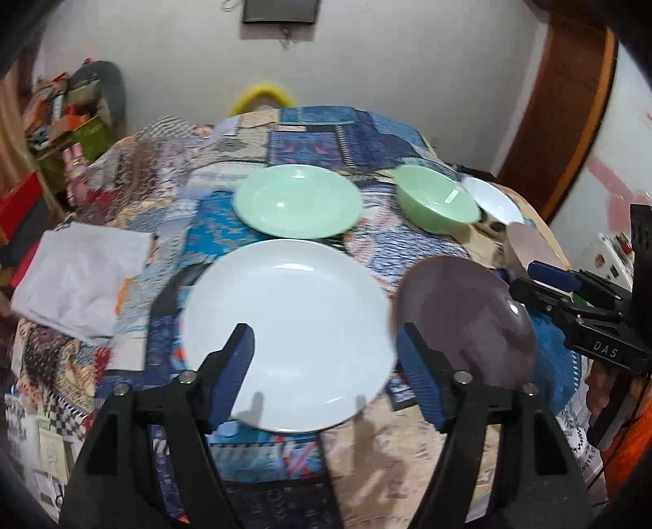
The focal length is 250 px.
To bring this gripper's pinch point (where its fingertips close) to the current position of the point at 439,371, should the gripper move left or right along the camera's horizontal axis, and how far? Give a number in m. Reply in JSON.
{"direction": "right", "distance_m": 0.040}

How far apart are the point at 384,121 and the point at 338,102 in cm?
80.5

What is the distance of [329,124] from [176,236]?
58.5cm

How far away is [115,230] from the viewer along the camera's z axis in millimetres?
415

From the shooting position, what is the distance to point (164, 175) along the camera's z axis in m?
0.656

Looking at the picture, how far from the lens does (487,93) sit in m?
1.340

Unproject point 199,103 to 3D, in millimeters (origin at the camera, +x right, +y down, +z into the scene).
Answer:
(-752, -951, 1120)

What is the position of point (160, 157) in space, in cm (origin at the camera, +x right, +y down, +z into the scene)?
(-55.7, -35.7, 65.3)

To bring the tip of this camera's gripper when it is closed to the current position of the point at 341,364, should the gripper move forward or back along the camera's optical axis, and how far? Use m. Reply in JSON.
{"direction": "forward", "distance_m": 0.076}

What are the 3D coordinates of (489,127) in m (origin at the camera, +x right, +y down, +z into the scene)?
(1.419, -1.191, 1.598)

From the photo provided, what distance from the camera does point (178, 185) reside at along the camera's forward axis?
2.100ft

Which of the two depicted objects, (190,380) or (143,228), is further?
(143,228)

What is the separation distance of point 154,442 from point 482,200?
61.7 centimetres

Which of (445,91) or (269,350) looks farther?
(445,91)

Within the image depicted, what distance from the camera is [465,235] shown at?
0.349 metres

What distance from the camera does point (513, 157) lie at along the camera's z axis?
1667mm

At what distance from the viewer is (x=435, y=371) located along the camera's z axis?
2.98 inches

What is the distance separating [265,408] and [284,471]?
56 mm

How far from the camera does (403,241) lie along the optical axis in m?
0.304

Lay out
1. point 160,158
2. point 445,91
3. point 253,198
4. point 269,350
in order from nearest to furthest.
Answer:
point 269,350, point 253,198, point 160,158, point 445,91

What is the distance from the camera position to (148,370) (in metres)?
0.177

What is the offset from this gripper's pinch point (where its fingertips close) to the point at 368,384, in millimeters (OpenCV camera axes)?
(35, 65, 57)

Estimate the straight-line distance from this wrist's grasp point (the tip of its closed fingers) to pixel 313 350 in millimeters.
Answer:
96

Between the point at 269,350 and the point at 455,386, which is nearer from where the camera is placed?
the point at 455,386

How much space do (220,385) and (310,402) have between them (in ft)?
0.411

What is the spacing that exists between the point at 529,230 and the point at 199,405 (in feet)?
1.548

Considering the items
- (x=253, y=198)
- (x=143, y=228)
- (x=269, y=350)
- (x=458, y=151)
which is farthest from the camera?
(x=458, y=151)
